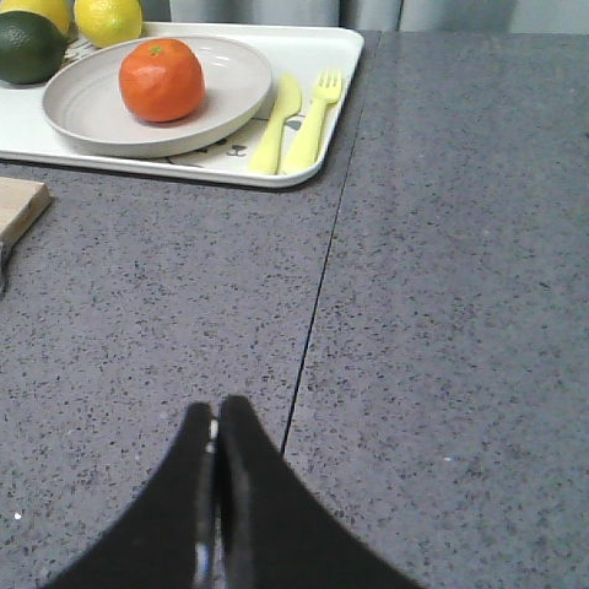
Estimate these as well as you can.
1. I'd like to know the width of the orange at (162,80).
It's about 6.8 centimeters across.
